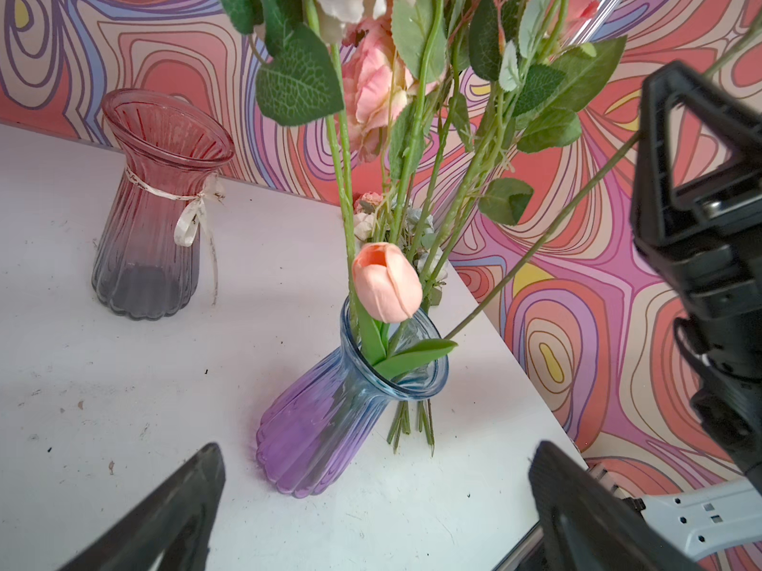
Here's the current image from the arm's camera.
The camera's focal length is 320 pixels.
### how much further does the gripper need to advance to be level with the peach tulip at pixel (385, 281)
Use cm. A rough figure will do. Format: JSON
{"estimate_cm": 8}

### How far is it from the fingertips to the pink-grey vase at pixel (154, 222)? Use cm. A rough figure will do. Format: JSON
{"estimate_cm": 32}

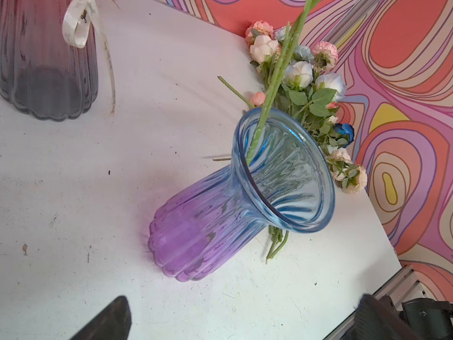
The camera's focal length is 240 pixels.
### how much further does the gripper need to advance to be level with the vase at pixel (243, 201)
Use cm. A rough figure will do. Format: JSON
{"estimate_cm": 8}

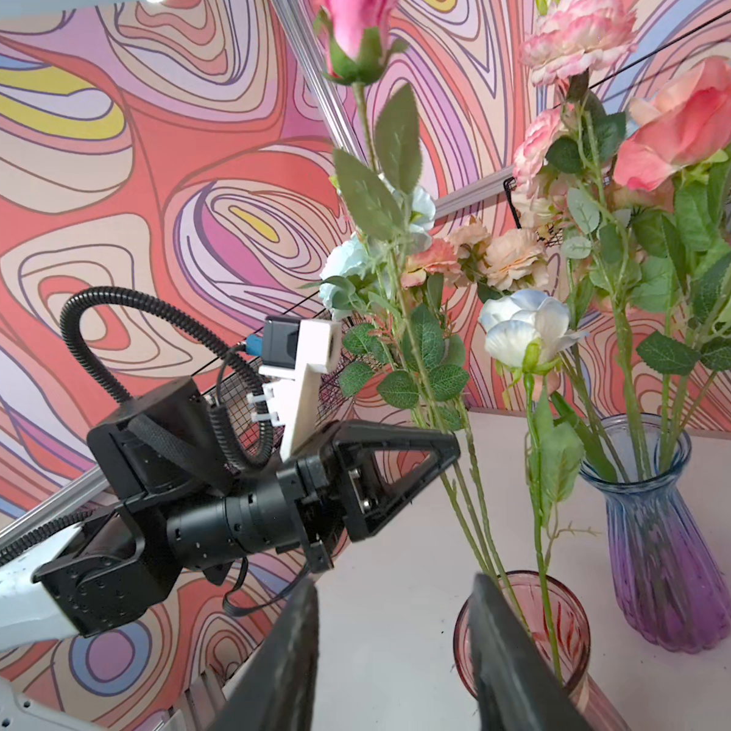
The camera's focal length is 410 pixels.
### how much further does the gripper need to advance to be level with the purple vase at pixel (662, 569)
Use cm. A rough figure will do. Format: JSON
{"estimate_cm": 20}

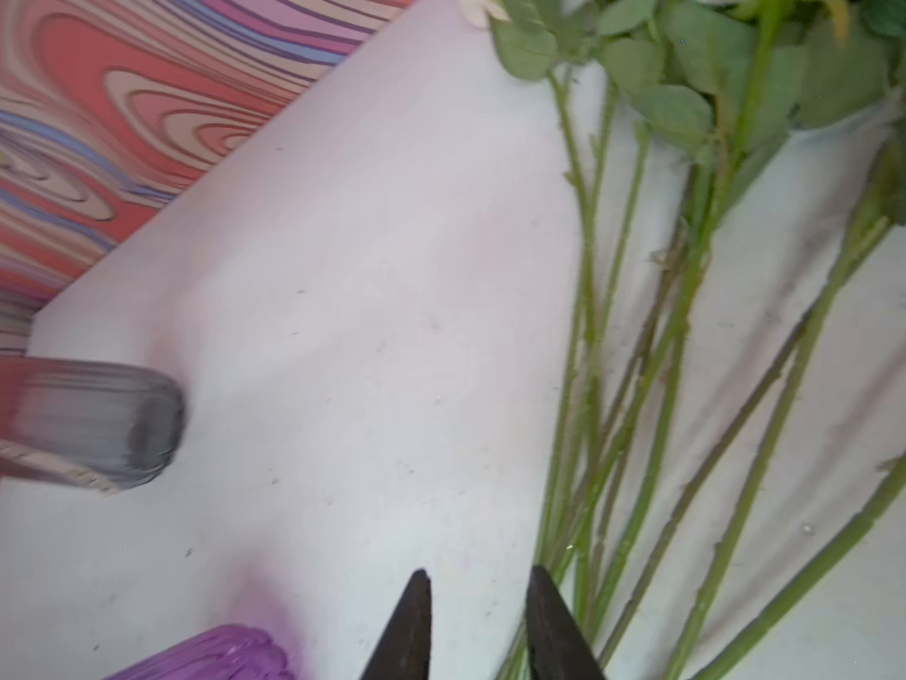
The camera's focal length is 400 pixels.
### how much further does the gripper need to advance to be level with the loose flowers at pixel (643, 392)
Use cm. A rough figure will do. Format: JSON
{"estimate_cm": 11}

